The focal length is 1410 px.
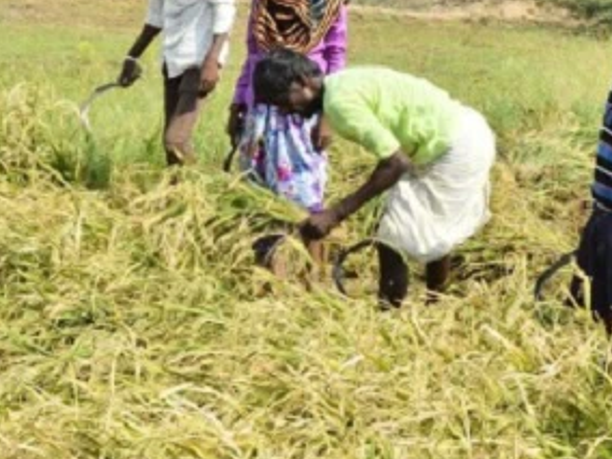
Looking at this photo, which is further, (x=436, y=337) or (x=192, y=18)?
(x=192, y=18)

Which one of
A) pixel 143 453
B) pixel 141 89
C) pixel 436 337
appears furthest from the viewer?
pixel 141 89

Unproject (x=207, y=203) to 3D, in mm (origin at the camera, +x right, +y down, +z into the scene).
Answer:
(-363, -95, 5280)

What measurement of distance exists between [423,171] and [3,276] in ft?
4.79

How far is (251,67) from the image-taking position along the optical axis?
5.57 m

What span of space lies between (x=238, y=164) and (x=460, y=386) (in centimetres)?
230

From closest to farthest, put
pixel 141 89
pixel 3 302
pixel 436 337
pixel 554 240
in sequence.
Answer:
pixel 436 337, pixel 3 302, pixel 554 240, pixel 141 89

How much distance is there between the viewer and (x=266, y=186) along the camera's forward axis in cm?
533

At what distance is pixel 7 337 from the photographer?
4.20 m

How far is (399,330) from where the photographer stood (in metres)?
3.80

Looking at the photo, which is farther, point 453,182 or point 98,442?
point 453,182

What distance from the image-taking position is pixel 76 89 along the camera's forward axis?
31.0ft

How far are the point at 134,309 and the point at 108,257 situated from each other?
455mm

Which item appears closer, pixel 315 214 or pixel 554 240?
pixel 315 214

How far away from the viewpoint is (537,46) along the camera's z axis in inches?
543

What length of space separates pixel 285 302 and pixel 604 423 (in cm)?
118

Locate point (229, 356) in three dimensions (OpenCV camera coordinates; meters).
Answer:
(-0.20, 0.34, 3.72)

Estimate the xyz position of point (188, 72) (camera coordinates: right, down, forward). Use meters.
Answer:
(-0.49, -0.66, 5.99)

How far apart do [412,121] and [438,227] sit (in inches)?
14.7

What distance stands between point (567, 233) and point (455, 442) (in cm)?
339

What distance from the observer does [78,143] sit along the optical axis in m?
6.23

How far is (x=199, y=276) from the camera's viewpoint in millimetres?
4737

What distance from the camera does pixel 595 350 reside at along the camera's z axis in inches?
142
